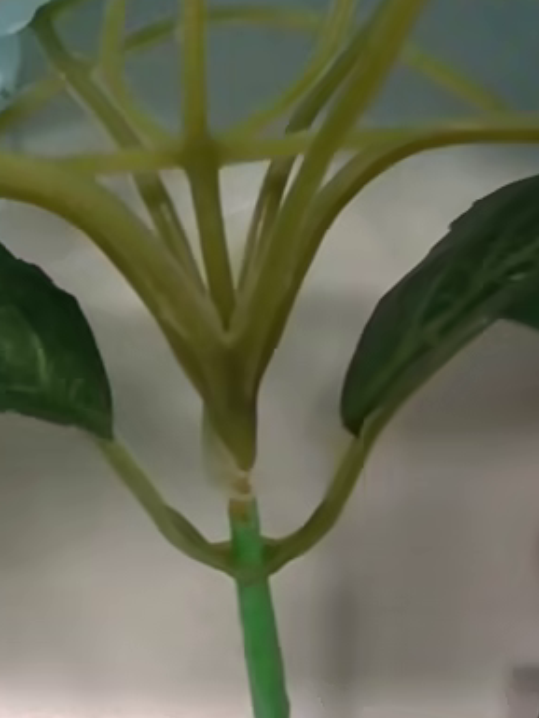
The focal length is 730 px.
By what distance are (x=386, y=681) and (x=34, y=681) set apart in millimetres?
55

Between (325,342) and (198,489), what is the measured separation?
2.8 centimetres

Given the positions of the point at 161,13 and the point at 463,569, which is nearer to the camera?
the point at 161,13

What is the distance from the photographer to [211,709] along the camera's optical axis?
0.376ft

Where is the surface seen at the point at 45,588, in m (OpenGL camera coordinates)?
(-0.034, -0.034, -0.108)

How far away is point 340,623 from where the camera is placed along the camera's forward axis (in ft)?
0.374

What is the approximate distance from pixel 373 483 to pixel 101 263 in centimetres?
5.1

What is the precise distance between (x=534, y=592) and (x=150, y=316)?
0.073 m

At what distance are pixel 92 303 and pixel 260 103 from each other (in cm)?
3.5

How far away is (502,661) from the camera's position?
11.8 cm

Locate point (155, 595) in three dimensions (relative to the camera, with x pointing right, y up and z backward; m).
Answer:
(-0.017, -0.036, -0.110)

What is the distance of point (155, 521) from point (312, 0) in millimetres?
76

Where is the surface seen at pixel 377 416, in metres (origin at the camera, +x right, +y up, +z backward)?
(0.015, -0.008, -0.105)

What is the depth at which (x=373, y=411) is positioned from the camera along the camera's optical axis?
103 mm

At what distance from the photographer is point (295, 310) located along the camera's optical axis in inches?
4.10

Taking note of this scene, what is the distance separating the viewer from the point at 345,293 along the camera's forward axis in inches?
4.12

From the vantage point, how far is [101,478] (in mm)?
105

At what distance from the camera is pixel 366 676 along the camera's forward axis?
11.6cm

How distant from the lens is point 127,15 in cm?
9.3
